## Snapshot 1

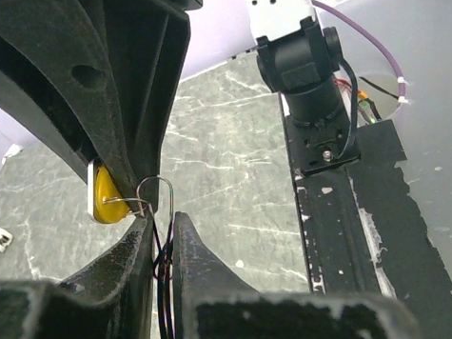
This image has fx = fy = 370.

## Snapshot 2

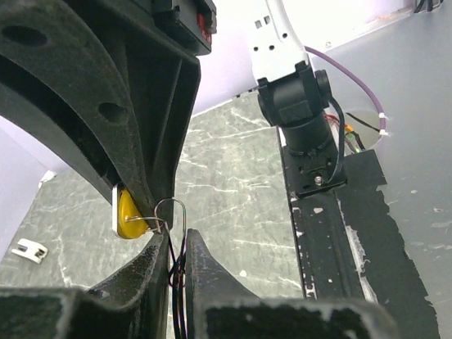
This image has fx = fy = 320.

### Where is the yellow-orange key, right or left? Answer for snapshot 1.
left

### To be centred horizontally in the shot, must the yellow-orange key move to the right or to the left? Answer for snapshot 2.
right

